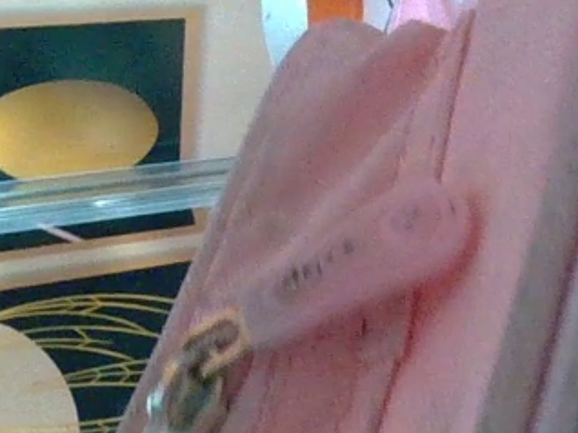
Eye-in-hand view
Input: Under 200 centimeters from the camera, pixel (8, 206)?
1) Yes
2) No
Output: 1) Yes
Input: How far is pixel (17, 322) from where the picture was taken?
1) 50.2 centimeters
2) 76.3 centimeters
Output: 2) 76.3 centimeters
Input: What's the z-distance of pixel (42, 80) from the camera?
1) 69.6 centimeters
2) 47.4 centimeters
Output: 1) 69.6 centimeters
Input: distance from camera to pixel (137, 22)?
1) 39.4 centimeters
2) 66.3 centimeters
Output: 2) 66.3 centimeters
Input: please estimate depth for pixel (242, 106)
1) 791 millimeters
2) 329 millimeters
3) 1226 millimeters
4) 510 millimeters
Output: 1) 791 millimeters
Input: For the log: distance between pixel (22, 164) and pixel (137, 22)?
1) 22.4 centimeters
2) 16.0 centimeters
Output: 1) 22.4 centimeters
